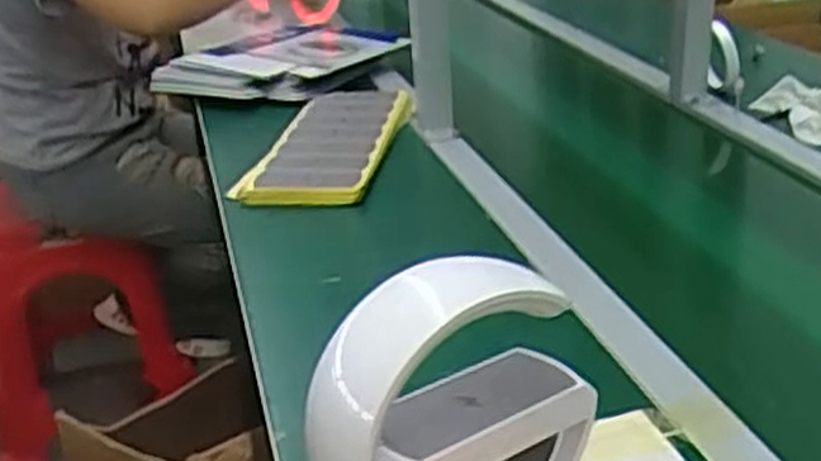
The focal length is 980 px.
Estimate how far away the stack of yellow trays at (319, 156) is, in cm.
113.5
